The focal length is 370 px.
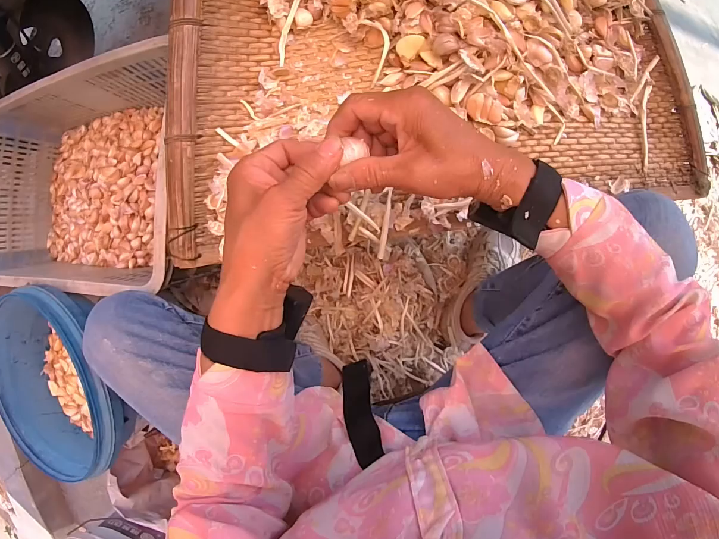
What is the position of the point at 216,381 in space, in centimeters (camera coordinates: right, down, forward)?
(-9.6, 7.4, 22.3)

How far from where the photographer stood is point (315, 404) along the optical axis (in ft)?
1.220

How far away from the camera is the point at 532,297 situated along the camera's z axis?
1.161 feet

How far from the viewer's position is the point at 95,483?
0.923m

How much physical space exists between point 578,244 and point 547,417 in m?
0.189

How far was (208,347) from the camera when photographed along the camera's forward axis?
227mm

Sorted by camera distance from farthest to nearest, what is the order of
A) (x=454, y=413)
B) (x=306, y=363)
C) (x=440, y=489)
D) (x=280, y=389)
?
(x=306, y=363), (x=454, y=413), (x=280, y=389), (x=440, y=489)

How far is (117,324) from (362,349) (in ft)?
1.427

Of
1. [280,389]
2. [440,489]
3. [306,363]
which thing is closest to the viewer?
[440,489]

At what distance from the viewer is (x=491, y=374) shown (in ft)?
1.095

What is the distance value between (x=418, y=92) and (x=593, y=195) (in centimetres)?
14.5

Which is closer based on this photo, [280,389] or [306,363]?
[280,389]

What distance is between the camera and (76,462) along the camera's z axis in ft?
1.458

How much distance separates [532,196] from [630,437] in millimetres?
213

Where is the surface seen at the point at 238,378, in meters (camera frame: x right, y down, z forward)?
(-0.081, 0.072, 0.227)

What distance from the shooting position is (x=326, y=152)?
0.225 metres

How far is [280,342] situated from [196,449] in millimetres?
106

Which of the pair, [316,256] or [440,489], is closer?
[440,489]

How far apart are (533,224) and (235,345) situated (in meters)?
0.212

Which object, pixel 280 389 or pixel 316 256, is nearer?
pixel 280 389

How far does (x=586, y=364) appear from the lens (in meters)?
0.291

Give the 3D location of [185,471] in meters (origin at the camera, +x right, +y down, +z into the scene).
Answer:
(-0.136, 0.157, 0.231)

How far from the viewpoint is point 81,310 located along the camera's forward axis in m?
0.387
